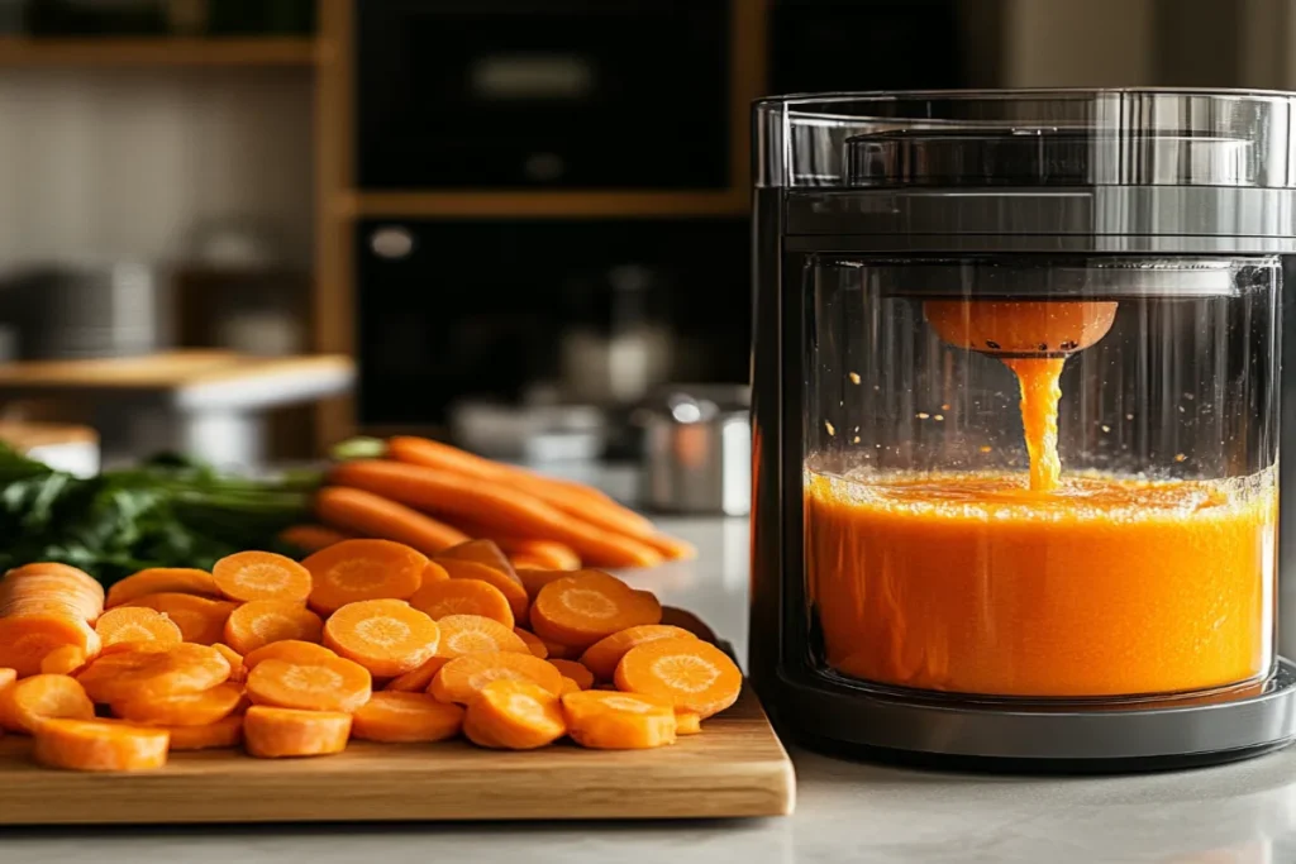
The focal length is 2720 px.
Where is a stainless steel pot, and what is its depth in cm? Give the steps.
Location: (697, 450)
Endpoints: (696, 511), (699, 385)
Apparent span = √((699 - 696)² + (511 - 385)²) = 126 px
Actual span ≈ 6.6 cm
Depth = focal length × actual span / apparent span = 2720 × 6.6 / 126 = 142.5 cm
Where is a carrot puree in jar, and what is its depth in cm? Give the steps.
Location: (1042, 576)
Endpoints: (809, 563), (1272, 583)
Apparent span = √((1272 - 809)² + (583 - 563)²) = 463 px
Actual span ≈ 14.3 cm
Depth = focal length × actual span / apparent span = 2720 × 14.3 / 463 = 84.0 cm
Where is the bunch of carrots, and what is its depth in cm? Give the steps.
Location: (480, 510)
Endpoints: (320, 491), (690, 545)
Apparent span = √((690 - 320)² + (545 - 491)²) = 374 px
Actual span ≈ 16.7 cm
Depth = focal length × actual span / apparent span = 2720 × 16.7 / 374 = 121.5 cm
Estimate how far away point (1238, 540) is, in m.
0.847
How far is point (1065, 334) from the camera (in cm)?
84.0
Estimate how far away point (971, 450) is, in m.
0.855
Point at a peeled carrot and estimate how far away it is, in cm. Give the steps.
Location: (491, 509)
Endpoints: (338, 466), (660, 558)
Apparent span = √((660 - 338)² + (558 - 466)²) = 335 px
Actual span ≈ 15.0 cm
Depth = focal length × actual span / apparent span = 2720 × 15.0 / 335 = 121.8 cm
